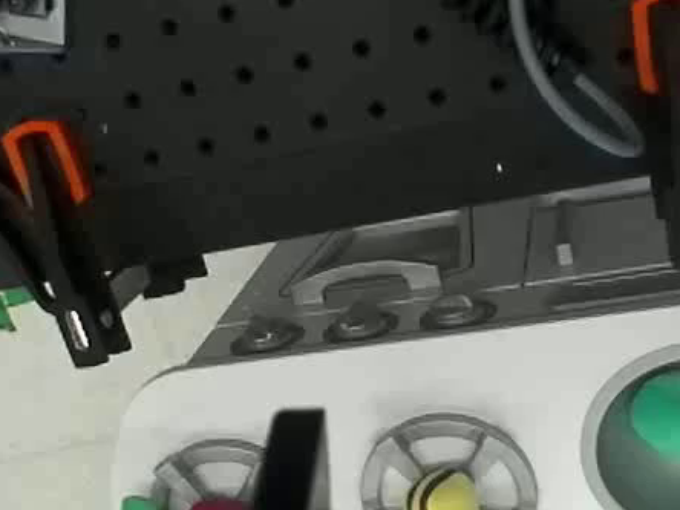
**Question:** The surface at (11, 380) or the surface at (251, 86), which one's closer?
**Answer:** surface at (251, 86)

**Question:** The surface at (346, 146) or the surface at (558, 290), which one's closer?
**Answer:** surface at (346, 146)

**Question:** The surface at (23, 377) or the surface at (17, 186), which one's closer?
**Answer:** surface at (17, 186)

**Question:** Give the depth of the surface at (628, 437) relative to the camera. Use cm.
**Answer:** 80

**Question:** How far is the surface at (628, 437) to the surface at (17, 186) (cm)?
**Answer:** 48

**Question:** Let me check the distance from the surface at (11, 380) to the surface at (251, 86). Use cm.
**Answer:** 106

